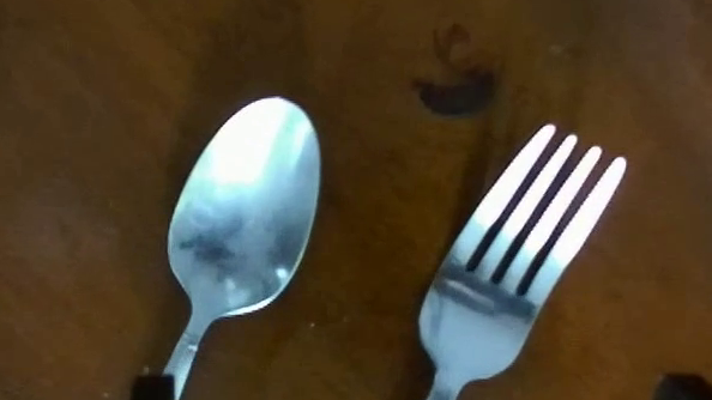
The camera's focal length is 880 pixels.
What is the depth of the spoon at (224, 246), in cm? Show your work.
True size ~ 3.3 cm
Edges: (170, 228), (295, 270)
Apparent size = sqrt((295 - 170)**2 + (270 - 228)**2) = 132 px
Depth = focal length * true size / apparent size = 880 * 3.3 / 132 = 22.0 cm
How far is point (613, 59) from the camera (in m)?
0.216
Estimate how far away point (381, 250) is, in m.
0.224
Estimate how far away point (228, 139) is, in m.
0.212
